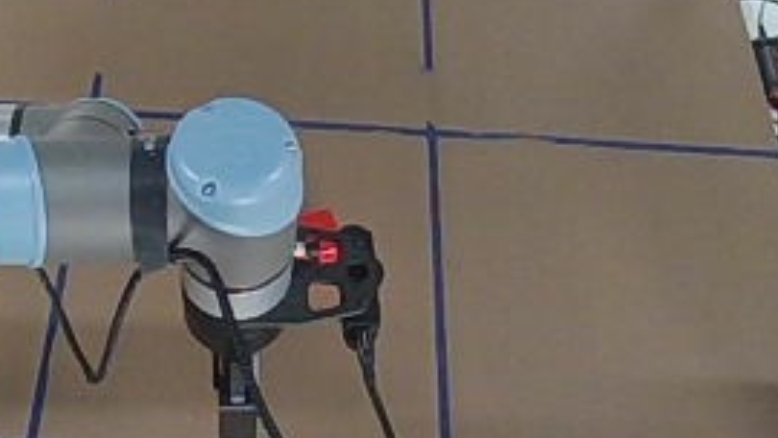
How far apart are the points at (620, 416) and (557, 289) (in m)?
0.145
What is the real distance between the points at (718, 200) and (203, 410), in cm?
62.2
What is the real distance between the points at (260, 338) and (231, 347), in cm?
2.1
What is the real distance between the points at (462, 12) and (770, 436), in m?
0.599
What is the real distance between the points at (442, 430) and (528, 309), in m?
0.168
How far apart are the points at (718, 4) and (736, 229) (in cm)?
33.9
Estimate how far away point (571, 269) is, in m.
1.139
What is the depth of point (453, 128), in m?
1.248
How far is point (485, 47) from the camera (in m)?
1.312
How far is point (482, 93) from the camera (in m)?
1.271
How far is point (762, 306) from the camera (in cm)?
111.2
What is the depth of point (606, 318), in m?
1.103
